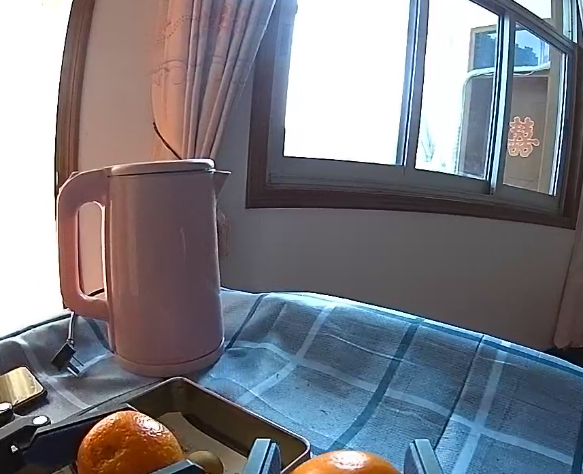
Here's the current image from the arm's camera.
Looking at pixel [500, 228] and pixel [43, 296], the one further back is pixel [500, 228].
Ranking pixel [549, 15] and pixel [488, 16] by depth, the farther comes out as pixel [549, 15].
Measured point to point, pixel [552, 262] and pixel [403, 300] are 1.05 m apart.
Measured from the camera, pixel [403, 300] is 1.54 m away.
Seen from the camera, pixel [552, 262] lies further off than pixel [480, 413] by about 1.59 m.
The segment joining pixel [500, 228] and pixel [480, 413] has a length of 1.57 m.
